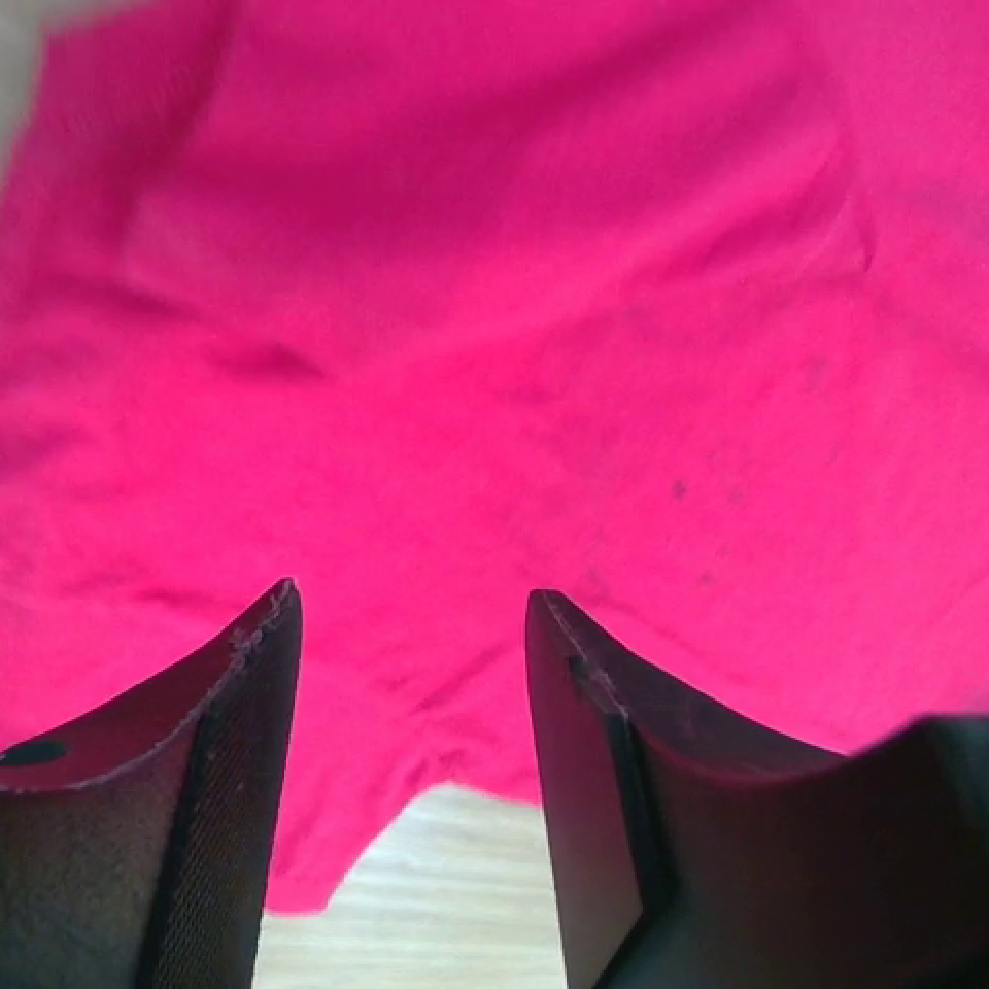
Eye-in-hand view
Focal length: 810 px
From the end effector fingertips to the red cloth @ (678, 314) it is 6.2 in.
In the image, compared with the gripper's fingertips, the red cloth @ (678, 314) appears higher.
